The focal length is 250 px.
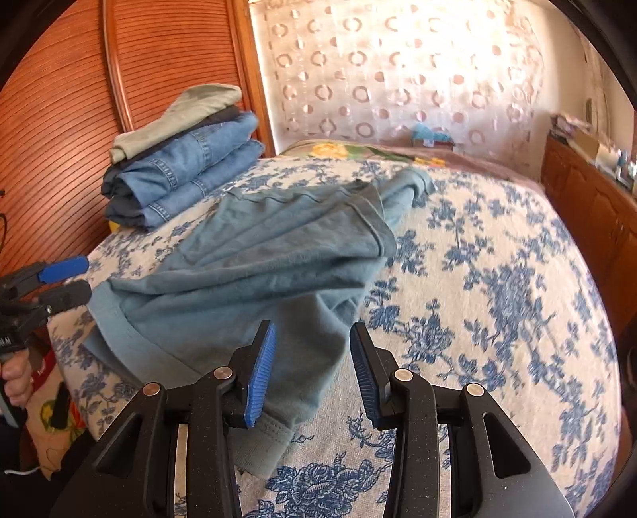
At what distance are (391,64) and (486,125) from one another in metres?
0.857

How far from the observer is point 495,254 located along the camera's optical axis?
0.591ft

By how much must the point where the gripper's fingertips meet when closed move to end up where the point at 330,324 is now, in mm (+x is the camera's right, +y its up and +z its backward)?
(9, 3, -5)

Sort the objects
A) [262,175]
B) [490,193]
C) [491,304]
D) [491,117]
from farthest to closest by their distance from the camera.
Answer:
[491,117] → [262,175] → [490,193] → [491,304]

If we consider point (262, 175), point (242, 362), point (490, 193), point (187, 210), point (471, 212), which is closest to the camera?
point (242, 362)

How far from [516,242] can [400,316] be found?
16.6 centimetres

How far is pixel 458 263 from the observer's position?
0.589ft

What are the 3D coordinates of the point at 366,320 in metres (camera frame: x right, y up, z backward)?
(0.036, -0.037, -0.155)

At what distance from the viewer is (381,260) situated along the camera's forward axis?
17.0cm

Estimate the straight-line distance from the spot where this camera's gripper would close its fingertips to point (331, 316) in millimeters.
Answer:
14

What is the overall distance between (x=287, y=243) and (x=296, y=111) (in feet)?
7.232

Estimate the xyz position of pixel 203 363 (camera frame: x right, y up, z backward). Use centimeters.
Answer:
(-6.9, -6.3, -13.8)

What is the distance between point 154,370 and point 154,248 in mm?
186

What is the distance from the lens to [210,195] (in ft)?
1.150

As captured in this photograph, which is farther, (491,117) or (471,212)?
(491,117)

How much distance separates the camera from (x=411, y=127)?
5.327ft

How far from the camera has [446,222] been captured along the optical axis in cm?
22.3

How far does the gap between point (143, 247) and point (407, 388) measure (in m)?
0.329

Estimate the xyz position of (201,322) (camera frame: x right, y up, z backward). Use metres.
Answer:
(-0.078, -0.041, -0.158)

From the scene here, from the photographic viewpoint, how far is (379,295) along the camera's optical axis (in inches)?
6.68

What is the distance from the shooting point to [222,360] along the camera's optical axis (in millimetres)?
139

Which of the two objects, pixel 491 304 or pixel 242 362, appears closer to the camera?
pixel 242 362

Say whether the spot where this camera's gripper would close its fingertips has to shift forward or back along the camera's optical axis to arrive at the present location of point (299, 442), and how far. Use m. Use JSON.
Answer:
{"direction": "back", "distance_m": 0.026}

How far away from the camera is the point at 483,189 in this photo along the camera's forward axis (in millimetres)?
270

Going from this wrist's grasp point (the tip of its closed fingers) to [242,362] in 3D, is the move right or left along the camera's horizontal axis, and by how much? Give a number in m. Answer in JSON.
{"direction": "left", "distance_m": 0.027}

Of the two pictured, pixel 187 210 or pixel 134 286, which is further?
pixel 187 210

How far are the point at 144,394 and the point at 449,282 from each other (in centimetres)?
19.6
